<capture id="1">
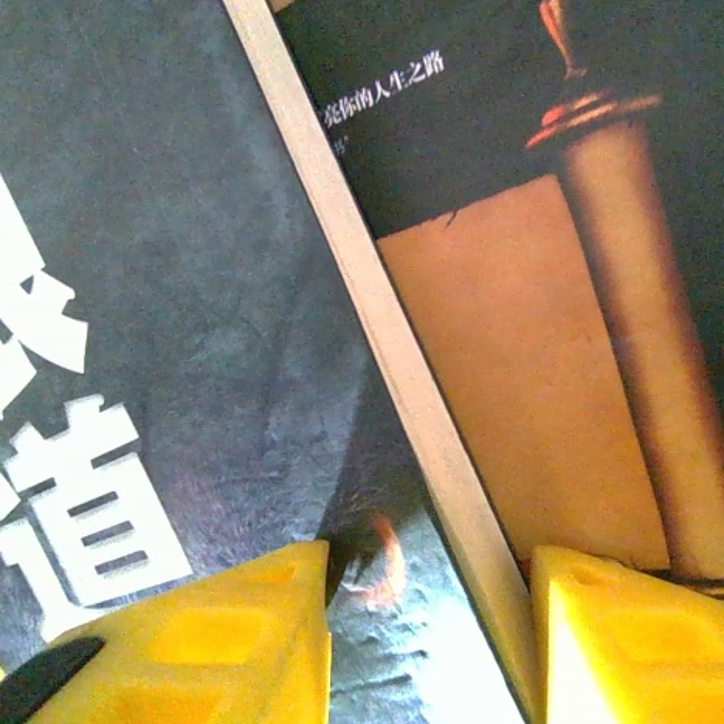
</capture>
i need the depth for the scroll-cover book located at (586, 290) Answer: 3.2 inches or so.
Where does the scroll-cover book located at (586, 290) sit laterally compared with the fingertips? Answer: 0.8 inches to the right, approximately.
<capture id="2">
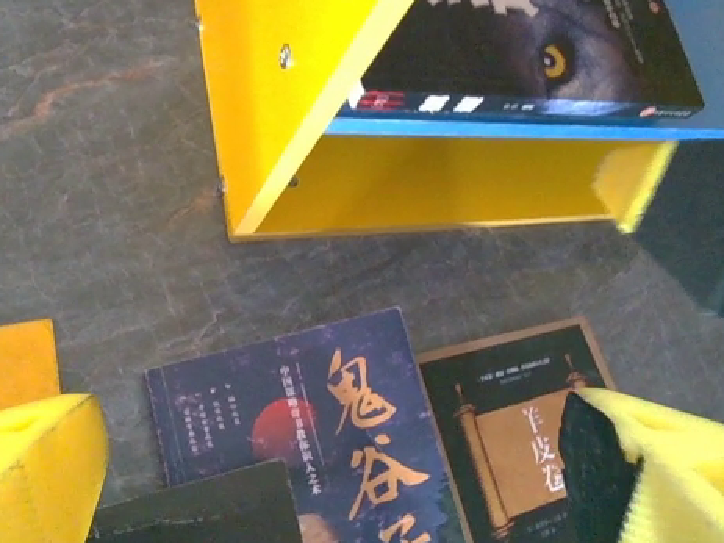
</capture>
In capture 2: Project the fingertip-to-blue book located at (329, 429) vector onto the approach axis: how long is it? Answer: Approx. 6.9 inches.
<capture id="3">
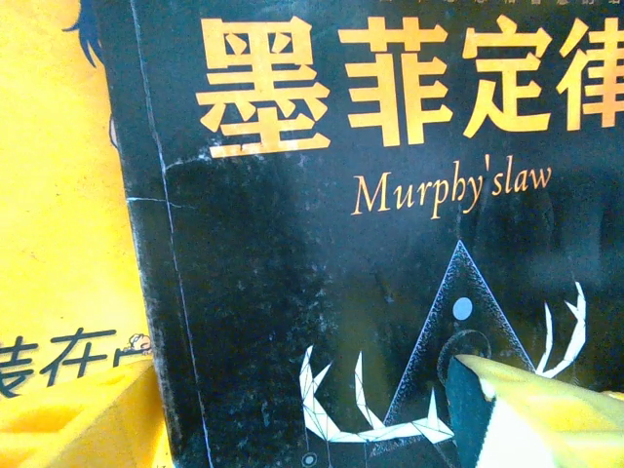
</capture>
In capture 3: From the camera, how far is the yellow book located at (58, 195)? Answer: About 3.2 inches.
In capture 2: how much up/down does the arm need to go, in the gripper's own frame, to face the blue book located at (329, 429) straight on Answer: Shift 7.4 inches down to line up.
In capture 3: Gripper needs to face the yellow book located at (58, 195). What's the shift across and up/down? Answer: That's 2.2 inches to the left and 1.7 inches up.
